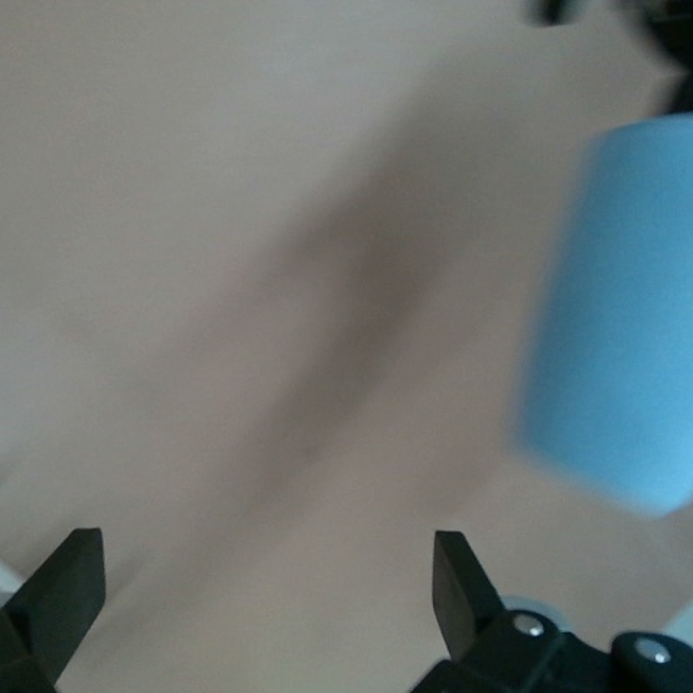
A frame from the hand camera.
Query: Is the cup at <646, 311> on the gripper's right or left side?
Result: In this image, the cup at <646, 311> sits on the gripper's right.
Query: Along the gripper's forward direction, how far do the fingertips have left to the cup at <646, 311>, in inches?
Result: The remaining forward travel before the fingers are even with the cup at <646, 311> is 3.3 in.
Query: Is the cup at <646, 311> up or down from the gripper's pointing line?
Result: In gripper coordinates, pointing straight at the cup at <646, 311> requires the gripper to move up.
